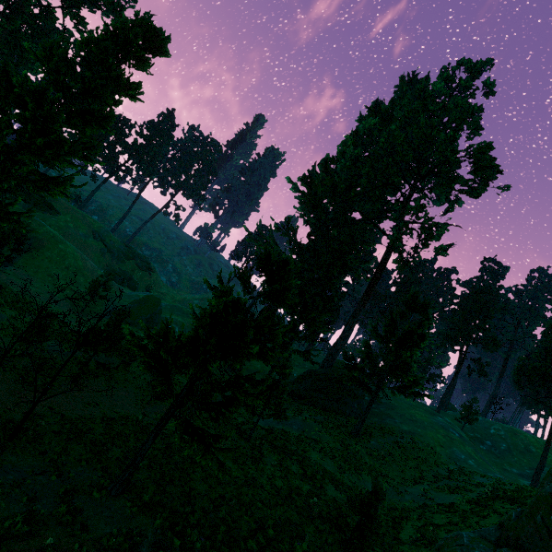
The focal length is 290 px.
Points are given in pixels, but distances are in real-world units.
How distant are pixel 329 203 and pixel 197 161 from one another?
39.7 m

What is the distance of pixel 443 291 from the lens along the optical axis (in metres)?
72.1

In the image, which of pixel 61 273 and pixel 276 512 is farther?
pixel 61 273

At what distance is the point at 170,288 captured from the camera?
7369 cm

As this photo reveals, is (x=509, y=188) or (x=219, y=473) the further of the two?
(x=509, y=188)

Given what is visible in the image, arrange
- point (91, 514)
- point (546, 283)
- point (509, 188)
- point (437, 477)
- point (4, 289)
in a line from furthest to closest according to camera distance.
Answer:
point (546, 283) > point (509, 188) > point (4, 289) > point (437, 477) > point (91, 514)

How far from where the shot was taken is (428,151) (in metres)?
40.7

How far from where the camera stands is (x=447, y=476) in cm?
2576

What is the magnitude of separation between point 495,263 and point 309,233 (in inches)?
1926

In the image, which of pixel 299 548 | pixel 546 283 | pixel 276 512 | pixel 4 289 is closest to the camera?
pixel 299 548

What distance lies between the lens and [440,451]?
31759mm

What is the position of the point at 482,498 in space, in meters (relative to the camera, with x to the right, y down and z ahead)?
(13.33, 14.35, 18.66)

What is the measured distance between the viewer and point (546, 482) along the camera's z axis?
40.3 ft

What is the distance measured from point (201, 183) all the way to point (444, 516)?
252ft

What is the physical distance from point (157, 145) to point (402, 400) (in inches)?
2812

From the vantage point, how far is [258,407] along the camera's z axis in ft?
101

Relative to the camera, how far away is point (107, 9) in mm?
47282

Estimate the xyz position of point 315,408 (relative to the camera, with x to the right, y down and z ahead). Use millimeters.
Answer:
(4883, 16332, 36022)

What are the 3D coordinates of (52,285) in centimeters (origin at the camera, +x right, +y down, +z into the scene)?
(-2960, 123, 3951)

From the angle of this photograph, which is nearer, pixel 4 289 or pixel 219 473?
pixel 219 473

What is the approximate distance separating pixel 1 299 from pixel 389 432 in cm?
4109

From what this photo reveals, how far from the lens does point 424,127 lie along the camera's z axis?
40.5 m

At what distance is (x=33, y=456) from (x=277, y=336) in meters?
11.3
